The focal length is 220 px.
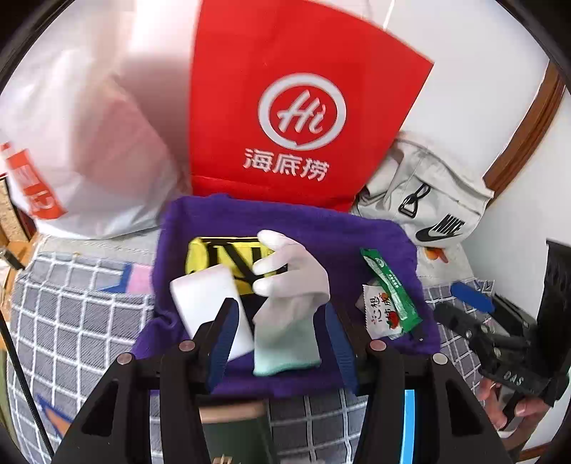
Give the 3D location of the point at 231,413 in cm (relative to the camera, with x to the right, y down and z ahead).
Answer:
(-3.6, 11.7, 12.0)

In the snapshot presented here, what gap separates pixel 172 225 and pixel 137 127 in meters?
0.114

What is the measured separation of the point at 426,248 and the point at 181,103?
49.9 cm

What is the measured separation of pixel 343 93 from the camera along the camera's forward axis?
6.41 inches

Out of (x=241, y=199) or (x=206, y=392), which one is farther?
(x=241, y=199)

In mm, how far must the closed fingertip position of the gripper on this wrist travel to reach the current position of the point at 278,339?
69

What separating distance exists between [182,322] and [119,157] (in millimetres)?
165

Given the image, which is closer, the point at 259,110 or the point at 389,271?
the point at 259,110

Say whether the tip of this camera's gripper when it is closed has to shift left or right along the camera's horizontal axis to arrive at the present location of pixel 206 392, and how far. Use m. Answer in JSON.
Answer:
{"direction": "left", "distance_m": 0.027}

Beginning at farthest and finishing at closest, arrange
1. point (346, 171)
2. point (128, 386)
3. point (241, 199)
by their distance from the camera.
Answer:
1. point (241, 199)
2. point (346, 171)
3. point (128, 386)

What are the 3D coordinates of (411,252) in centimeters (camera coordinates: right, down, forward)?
(20.0, 0.7, 29.8)

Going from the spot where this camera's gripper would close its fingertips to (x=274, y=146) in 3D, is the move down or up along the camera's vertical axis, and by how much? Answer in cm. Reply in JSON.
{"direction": "up", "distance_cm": 14.1}

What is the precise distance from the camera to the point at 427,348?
21.2 centimetres

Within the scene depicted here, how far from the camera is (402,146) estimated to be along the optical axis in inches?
9.86

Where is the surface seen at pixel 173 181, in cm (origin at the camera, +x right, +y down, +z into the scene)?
(-13.6, -8.4, 24.4)

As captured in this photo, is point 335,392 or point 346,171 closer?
point 335,392

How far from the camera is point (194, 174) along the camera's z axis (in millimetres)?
243

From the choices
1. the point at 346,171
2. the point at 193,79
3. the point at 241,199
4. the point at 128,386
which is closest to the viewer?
the point at 128,386

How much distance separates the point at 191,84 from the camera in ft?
0.483

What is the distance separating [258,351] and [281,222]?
161 mm

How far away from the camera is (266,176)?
0.248 m

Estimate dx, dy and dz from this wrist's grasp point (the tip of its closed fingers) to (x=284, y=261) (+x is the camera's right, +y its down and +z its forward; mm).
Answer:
(3, -23, 63)

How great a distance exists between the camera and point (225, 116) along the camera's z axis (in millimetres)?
181

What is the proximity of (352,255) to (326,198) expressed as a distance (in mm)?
88

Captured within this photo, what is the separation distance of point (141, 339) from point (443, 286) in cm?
46.6

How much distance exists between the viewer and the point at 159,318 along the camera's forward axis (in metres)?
0.162

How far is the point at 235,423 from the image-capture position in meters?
0.116
